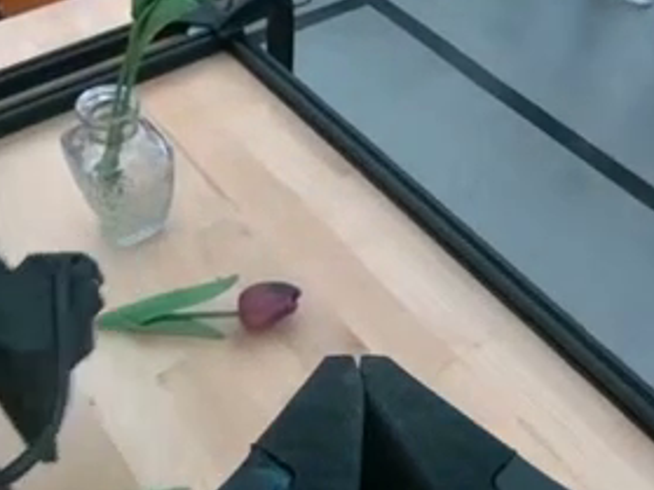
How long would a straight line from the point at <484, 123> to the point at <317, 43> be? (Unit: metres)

roughly 0.580 metres

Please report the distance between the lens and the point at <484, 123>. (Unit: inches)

Maybe 82.4 inches.

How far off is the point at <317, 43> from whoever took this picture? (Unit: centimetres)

231.4 centimetres.

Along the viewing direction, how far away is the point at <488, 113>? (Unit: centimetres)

It's roughly 212.6 centimetres from the lens.

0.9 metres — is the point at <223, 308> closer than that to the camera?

Yep.

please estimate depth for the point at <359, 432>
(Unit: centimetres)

Roughly 8.0 centimetres.

